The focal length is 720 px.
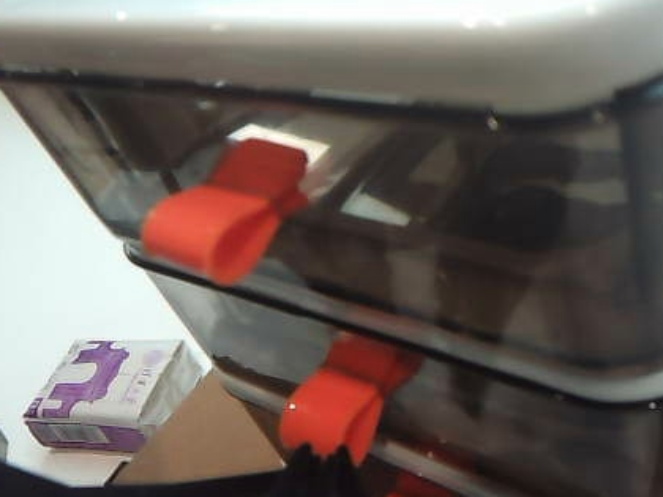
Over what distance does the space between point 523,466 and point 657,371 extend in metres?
0.04

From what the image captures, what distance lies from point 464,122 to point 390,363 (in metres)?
0.05

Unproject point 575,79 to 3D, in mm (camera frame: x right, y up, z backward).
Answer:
(23, 16, -65)

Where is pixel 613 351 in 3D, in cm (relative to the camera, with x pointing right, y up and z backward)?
(3.6, -1.3, -9.1)

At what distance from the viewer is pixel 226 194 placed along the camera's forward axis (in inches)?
3.90

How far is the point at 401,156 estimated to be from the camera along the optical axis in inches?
3.25

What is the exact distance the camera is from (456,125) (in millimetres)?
75

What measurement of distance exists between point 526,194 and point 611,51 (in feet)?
0.06

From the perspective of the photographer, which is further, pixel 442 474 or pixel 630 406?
pixel 442 474

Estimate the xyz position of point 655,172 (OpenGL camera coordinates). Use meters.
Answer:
(0.034, 0.008, -0.073)

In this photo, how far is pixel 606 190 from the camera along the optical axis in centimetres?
7.5

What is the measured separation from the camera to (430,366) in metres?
0.11

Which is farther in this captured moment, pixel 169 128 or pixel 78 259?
pixel 78 259

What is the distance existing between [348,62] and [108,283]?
458mm

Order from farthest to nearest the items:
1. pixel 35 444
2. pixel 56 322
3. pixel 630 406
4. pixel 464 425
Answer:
1. pixel 56 322
2. pixel 35 444
3. pixel 464 425
4. pixel 630 406

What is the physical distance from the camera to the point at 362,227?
0.10 metres

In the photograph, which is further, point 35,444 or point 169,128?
point 35,444

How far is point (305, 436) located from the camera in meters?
0.11

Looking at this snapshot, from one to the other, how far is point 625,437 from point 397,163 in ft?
0.18

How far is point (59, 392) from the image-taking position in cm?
38.9

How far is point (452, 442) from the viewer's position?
0.413 feet

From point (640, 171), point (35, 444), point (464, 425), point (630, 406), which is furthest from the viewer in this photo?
point (35, 444)
